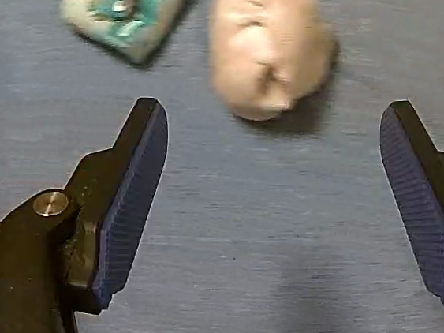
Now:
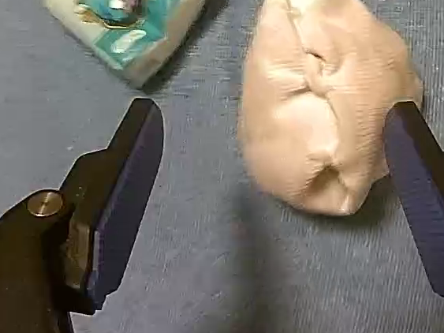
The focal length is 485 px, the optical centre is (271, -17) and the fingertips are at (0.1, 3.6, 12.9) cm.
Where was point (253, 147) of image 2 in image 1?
[221, 73]
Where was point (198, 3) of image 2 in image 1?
[177, 0]
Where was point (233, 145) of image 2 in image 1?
[209, 93]
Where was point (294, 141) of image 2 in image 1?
[246, 60]
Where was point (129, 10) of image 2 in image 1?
[128, 10]
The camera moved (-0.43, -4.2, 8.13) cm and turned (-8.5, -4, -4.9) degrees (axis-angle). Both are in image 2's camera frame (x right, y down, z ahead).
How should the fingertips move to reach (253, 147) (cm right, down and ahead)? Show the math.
In image 1: (221, 73)
Lens distortion: small
Corrected for the turn = (221, 73) rotated by (8.5, 4, 4.9) degrees = (251, -3)
Disparity in y = -3 − 147 = -150 px
Pixels from centre = -3 − (-17) = 14 px
Depth = (focal length × move down − pixels from centre × move ahead) / disparity = (485 × (-4.2) − 14 × 8.13) / (-150) = (-2037 − 113.82) / (-150) = -2150.82 / (-150) = 14.3 cm
Right of the camera ≈ -0.6 cm
Down from the camera ≈ 5.1 cm
Offset = (right, down, depth) − fingertips = (-0.6, 5.1, 14.3) − (0.1, 3.6, 12.9) = (-0.7, 1.5, 1.4) cm
Between the fingers? maybe
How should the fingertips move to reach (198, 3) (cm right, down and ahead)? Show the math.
In image 1: (177, 0)
Lens distortion: small
Corrected for the turn = (177, 0) rotated by (8.5, 4, 4.9) degrees = (213, -79)
Disparity in y = -79 − 3 = -82 px
Pixels from centre = -79 − (-17) = -62 px
Depth = (focal length × move down − pixels from centre × move ahead) / disparity = (485 × (-4.2) − (-62) × 8.13) / (-82) = (-2037 − (-504.06)) / (-82) = -1532.94 / (-82) = 18.7 cm
Right of the camera = (x − centre x) × depth / focal length = (198 − 271) × 18.7 / 485 = -2.8 cm
Down from the camera = (y − centre y) × depth / focal length = (3 − (-17)) × 18.7 / 485 = 0.8 cm
Offset = (right, down, depth) − fingertips = (-2.8, 0.8, 18.7) − (0.1, 3.6, 12.9) = (-2.9, -2.8, 5.8) cm
Between the fingers? no
